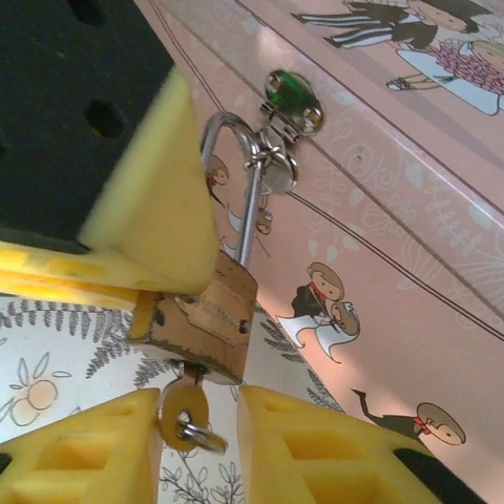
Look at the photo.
The approach-axis offset between the TCP and the clasp @ column 280, row 104 is 5.6 cm.
The left/right gap between the gripper fingers and the key @ column 176, row 404 measures 0.5 cm to the left.
The sideways and vertical offset from the gripper's axis to the clasp @ column 280, row 104 is 2.4 cm to the right and 6.0 cm up.
To land the fingertips on the padlock @ column 196, row 320, translate the gripper 0.1 cm to the left, 2.3 cm up and 0.1 cm forward.
